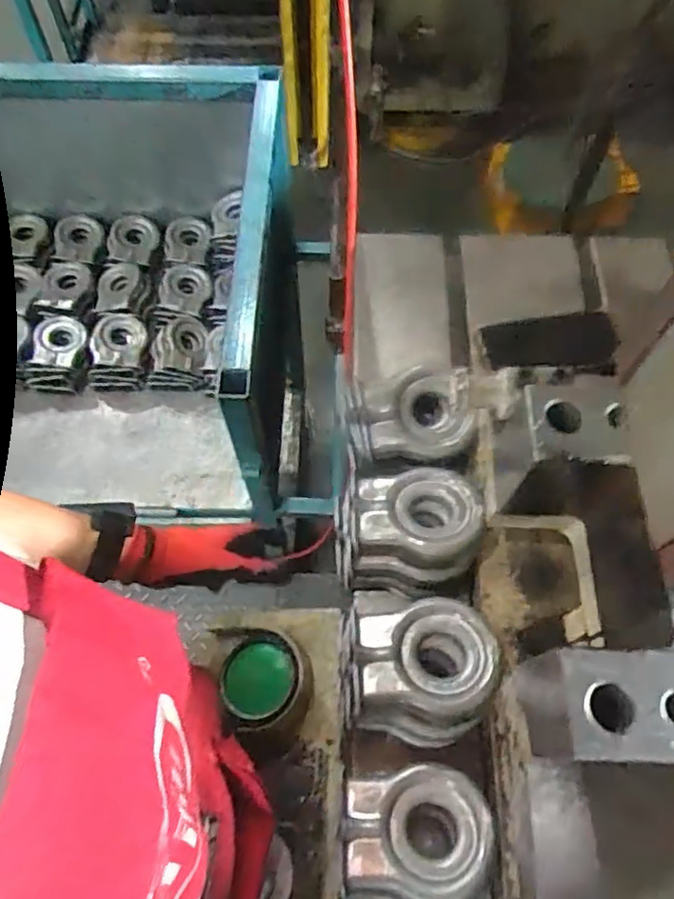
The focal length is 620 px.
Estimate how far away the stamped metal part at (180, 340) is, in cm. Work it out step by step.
Endpoints: (152, 346), (208, 346)
True span: about 10.5 cm
Span in pixels = 208 - 152 = 56 px
Depth = focal length * true span / span in pixels = 620 * 10.5 / 56 = 116.2 cm
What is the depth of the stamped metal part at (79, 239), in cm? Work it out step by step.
Endpoints: (53, 238), (105, 238)
True span: about 10.6 cm
Span in pixels = 105 - 53 = 52 px
Depth = focal length * true span / span in pixels = 620 * 10.6 / 52 = 126.4 cm
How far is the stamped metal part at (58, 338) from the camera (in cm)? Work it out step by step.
Endpoints: (32, 341), (86, 341)
True span: about 10.0 cm
Span in pixels = 86 - 32 = 54 px
Depth = focal length * true span / span in pixels = 620 * 10.0 / 54 = 114.8 cm
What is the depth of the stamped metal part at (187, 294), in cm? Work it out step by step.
Endpoints: (157, 290), (212, 290)
True span: about 10.9 cm
Span in pixels = 212 - 157 = 55 px
Depth = focal length * true span / span in pixels = 620 * 10.9 / 55 = 122.9 cm
